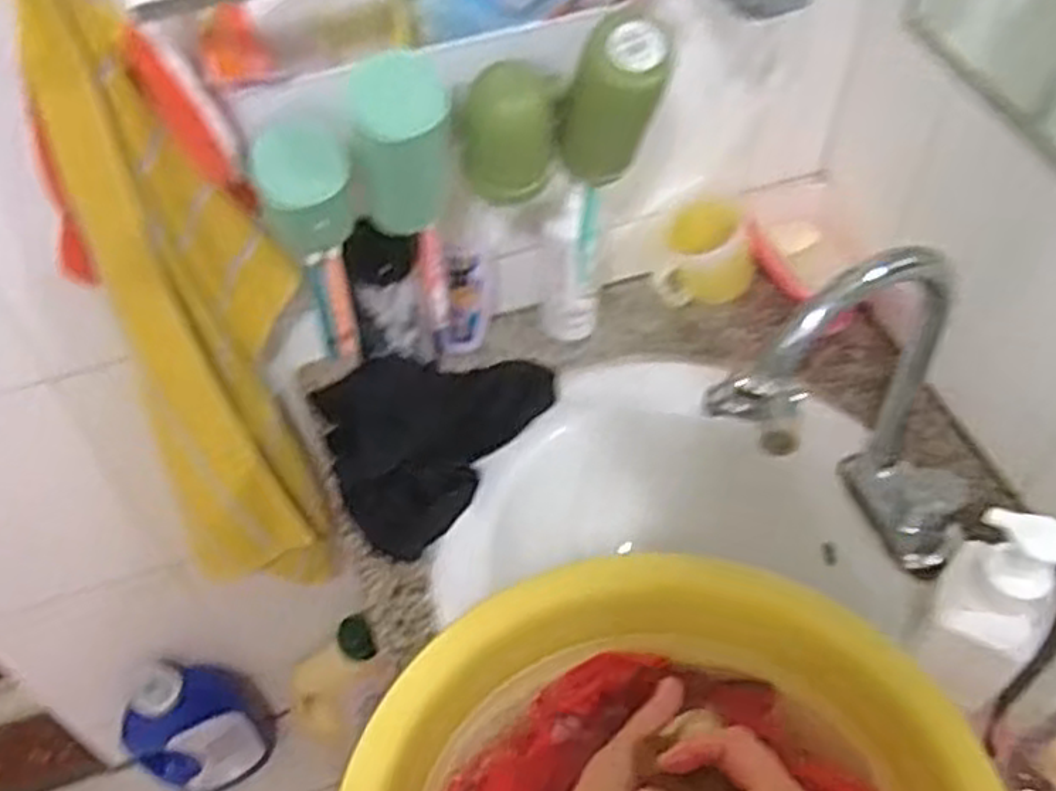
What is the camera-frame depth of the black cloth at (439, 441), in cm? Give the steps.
Edges: (310, 403), (554, 403)
Physical size across the view ≈ 21.9 cm
Apparent size = 554 - 310 = 244 px
Focal length ≈ 970 px
Depth = focal length * physical size / apparent size = 970 * 21.9 / 244 = 87.1 cm
